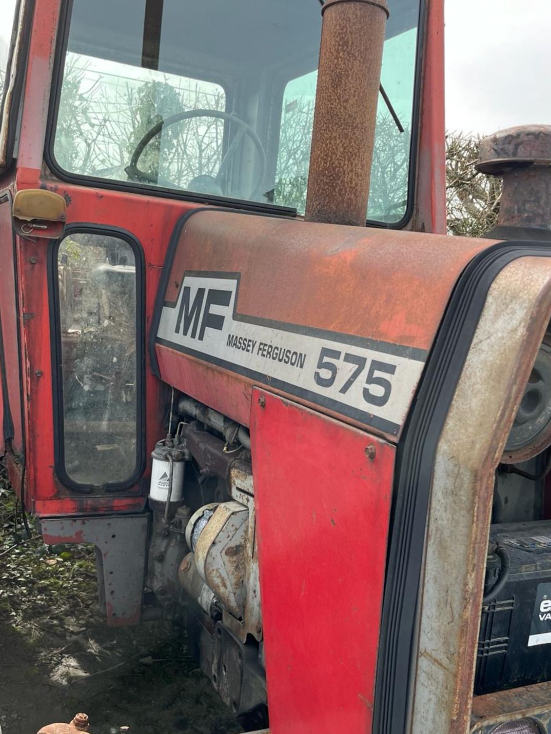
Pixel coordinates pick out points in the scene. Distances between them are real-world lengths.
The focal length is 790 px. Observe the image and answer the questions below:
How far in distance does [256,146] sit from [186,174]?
0.27m

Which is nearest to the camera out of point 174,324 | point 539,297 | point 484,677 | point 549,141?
point 539,297

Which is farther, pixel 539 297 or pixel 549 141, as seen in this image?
pixel 549 141

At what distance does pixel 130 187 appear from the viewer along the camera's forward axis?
227cm

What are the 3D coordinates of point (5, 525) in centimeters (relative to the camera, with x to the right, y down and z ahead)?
(-142, 83, 412)

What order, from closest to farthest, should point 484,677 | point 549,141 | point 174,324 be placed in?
point 484,677 < point 549,141 < point 174,324

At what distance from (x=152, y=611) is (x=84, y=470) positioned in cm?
56

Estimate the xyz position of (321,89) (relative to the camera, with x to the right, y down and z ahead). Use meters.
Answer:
(0.10, -0.61, 1.77)

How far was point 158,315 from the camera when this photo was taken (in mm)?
2299

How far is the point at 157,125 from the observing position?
7.60ft

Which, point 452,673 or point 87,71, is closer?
point 452,673

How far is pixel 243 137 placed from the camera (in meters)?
2.48

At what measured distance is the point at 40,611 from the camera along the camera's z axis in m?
3.29

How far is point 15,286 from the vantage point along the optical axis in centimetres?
228

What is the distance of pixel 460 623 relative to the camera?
3.54 feet

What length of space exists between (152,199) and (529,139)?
1035mm

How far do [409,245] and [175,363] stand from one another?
0.92 meters

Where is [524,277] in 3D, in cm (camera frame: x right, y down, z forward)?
(34, -12, 110)

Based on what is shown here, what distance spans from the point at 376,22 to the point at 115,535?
5.18 ft

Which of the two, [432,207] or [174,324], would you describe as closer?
[174,324]

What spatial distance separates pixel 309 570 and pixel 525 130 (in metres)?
1.04

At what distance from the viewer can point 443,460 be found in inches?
43.4

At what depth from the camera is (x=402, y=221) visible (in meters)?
2.59
